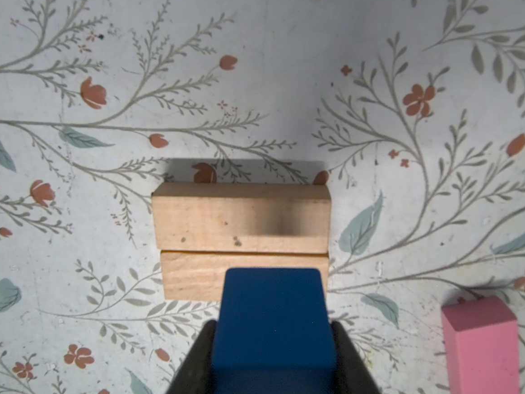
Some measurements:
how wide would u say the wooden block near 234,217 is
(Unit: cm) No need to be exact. It measures about 3 cm.
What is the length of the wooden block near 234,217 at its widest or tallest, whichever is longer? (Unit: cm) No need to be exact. Best guess, 7 cm.
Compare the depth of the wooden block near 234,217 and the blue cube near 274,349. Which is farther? Probably the wooden block.
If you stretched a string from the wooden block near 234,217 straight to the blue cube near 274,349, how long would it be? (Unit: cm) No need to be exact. About 6 cm, straight-line.
